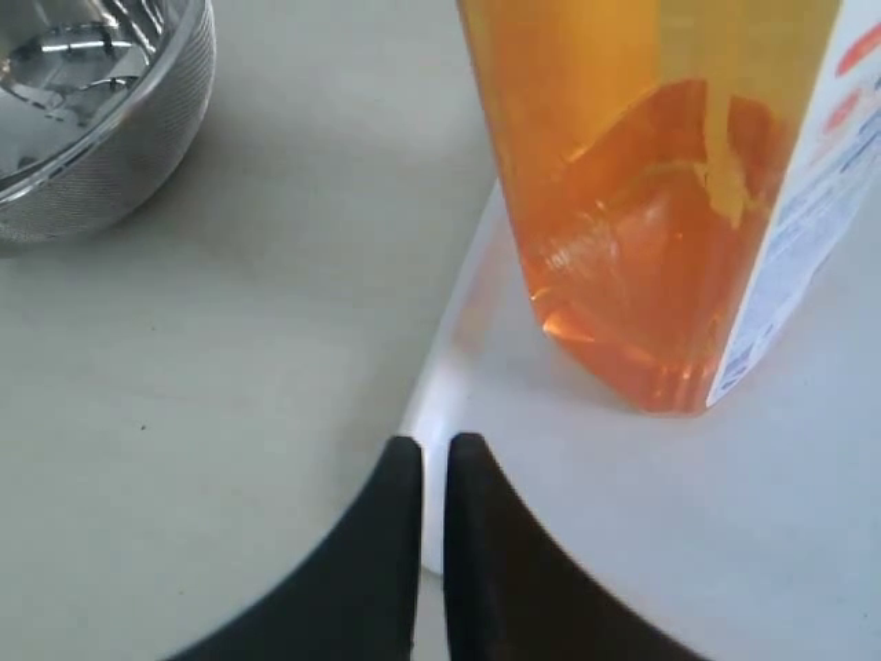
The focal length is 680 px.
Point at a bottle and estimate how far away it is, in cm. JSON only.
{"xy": [686, 247], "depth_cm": 14.8}
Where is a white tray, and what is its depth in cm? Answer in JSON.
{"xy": [730, 522], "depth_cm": 22.7}
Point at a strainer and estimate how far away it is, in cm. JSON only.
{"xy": [105, 79], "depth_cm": 34.7}
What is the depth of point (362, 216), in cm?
32.2
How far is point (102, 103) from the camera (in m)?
0.344
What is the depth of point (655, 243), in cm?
15.6
